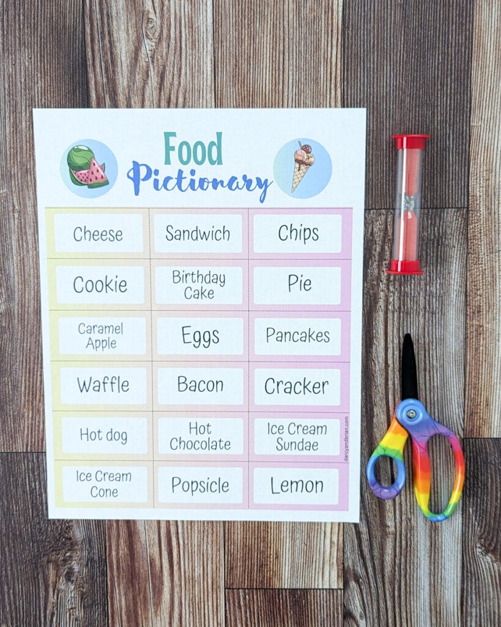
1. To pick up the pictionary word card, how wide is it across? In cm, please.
22.1 centimetres
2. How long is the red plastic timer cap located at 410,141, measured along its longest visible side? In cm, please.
2.5 centimetres
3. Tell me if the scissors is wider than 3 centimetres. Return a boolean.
true
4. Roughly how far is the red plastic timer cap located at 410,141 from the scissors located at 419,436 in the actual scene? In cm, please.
19.8 centimetres
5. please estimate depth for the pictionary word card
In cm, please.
53.2 centimetres
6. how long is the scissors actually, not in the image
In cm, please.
12.5 centimetres
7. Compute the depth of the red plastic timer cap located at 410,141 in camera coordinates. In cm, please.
50.2 centimetres
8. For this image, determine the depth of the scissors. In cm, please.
51.7 centimetres
